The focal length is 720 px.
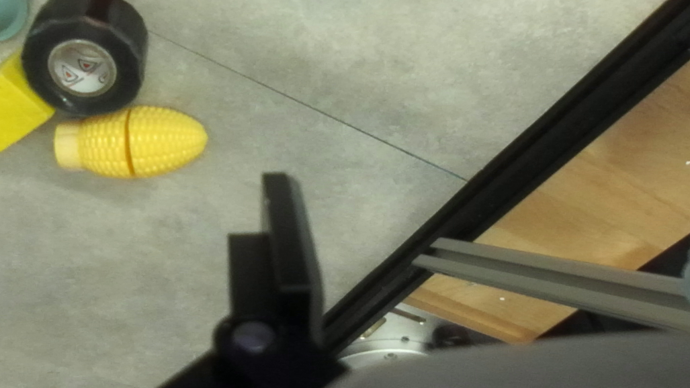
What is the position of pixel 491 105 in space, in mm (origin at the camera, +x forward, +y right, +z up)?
(394, 75, 47)

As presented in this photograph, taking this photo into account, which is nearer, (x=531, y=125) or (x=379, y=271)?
(x=531, y=125)

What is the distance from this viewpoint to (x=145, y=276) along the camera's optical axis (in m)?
0.470

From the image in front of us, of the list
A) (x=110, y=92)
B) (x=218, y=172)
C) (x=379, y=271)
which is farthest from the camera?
(x=379, y=271)

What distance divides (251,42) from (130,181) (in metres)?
0.118

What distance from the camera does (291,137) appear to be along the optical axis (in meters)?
0.399

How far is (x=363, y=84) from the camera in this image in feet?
1.242

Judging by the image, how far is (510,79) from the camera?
0.384 metres

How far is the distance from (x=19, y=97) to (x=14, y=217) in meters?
0.124

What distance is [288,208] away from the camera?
5.12 inches

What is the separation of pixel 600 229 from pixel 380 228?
130 mm

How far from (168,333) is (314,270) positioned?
1.405 feet

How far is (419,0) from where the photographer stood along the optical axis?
0.347 metres

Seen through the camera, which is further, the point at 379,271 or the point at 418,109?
the point at 379,271

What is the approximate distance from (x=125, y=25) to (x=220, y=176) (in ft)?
0.392

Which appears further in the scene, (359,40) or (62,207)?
(62,207)

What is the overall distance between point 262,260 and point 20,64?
0.253 metres

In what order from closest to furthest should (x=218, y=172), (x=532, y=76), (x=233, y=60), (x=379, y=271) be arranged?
(x=233, y=60), (x=532, y=76), (x=218, y=172), (x=379, y=271)

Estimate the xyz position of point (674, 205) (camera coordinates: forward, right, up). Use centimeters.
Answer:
(45.1, 18.7, -0.6)

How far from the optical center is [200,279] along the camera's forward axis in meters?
0.476

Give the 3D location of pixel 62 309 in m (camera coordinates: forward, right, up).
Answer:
(0.488, -0.198, -0.082)

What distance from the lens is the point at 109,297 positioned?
483 millimetres

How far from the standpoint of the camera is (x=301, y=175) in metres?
0.419
